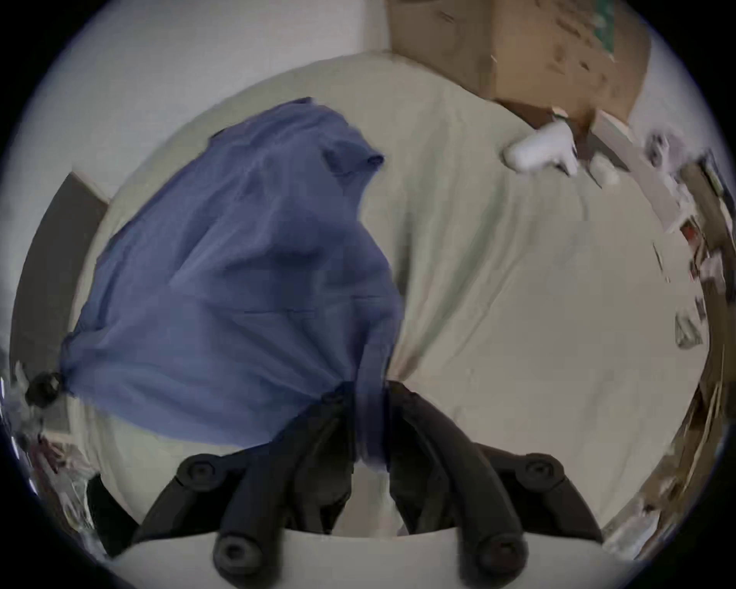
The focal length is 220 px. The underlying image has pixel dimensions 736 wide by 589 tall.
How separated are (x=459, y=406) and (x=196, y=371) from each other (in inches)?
6.98

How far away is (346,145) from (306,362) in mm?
197

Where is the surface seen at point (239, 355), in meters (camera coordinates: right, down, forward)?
(-0.084, 0.040, 0.124)

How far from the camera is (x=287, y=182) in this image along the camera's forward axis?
164mm

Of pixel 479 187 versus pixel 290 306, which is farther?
pixel 479 187

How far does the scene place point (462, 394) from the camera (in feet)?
0.38

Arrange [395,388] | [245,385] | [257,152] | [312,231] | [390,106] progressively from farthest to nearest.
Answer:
[390,106] → [257,152] → [312,231] → [245,385] → [395,388]

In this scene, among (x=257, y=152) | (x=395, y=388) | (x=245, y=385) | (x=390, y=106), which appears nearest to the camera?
(x=395, y=388)

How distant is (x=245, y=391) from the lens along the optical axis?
11.8 cm

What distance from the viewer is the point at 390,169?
18.1cm

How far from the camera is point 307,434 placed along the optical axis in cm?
6.2

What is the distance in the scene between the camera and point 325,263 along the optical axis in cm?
14.5

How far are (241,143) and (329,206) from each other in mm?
183

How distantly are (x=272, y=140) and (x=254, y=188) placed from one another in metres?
0.08

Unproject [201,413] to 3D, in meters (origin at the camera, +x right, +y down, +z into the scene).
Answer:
(-0.119, 0.085, 0.111)

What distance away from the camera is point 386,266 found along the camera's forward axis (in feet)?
0.48

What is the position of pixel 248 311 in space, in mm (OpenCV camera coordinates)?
(-81, 11, 135)

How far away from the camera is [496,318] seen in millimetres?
127

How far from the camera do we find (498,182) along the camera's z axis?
166 millimetres

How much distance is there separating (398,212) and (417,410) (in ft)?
0.46

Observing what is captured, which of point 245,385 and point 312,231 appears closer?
point 245,385

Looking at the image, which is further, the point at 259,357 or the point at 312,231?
the point at 312,231

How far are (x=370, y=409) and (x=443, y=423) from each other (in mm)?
34
